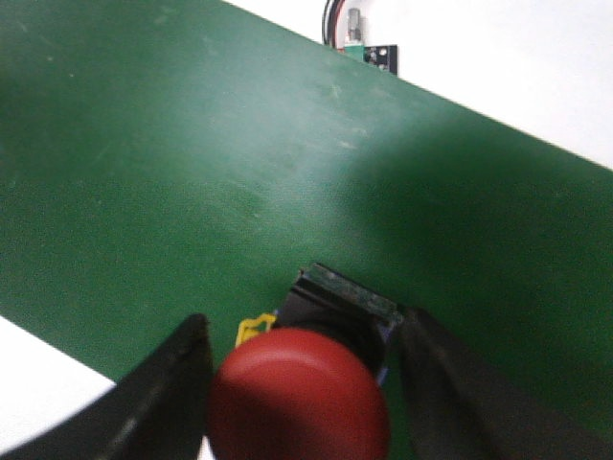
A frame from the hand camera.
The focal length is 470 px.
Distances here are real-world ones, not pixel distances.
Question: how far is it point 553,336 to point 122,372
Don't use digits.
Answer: six inches

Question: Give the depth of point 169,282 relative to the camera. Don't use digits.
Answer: seven inches

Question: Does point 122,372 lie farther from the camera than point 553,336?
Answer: yes

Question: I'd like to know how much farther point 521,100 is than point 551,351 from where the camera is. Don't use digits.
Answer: two inches

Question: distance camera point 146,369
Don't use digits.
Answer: three inches

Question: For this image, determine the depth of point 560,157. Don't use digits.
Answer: six inches

